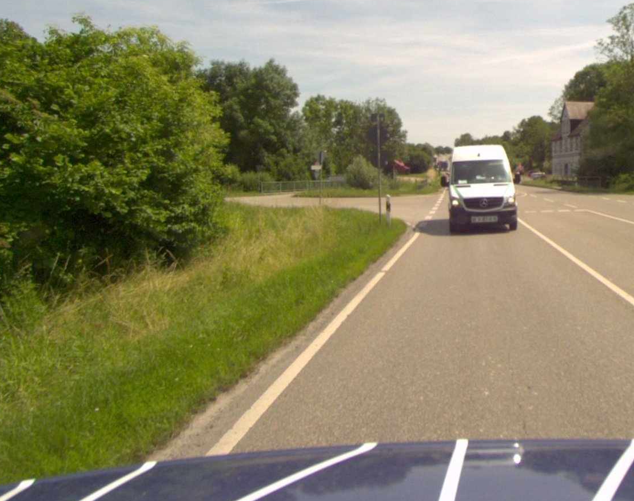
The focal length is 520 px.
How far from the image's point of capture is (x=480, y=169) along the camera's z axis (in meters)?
16.4

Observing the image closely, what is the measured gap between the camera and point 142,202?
9.45 metres

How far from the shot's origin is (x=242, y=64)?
60962mm

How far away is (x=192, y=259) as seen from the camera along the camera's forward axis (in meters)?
12.8

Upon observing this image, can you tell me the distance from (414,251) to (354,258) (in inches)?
94.2

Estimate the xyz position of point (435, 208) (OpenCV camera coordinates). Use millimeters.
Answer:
(6183, -2088, 26279)

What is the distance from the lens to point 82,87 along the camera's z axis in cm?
846

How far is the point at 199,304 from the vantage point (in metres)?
8.94

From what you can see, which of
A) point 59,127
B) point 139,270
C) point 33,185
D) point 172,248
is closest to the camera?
point 33,185

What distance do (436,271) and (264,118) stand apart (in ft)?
166

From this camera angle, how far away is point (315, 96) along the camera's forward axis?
2924 inches

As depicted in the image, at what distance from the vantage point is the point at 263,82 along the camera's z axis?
57.3 m

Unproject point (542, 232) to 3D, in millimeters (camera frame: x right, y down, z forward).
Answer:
(6435, -427, 13842)

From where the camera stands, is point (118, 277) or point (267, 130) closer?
point (118, 277)

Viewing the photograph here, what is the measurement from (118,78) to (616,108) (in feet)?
158

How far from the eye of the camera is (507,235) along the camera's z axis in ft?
45.0

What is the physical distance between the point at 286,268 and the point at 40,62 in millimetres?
5581

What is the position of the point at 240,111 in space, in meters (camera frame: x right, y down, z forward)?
(-7.19, -14.44, 56.59)

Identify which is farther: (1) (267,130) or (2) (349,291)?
(1) (267,130)

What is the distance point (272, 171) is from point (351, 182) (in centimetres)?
996

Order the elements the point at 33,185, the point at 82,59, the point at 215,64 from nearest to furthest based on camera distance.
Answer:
the point at 33,185
the point at 82,59
the point at 215,64

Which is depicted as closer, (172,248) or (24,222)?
(24,222)

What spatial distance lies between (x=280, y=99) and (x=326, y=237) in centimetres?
4634
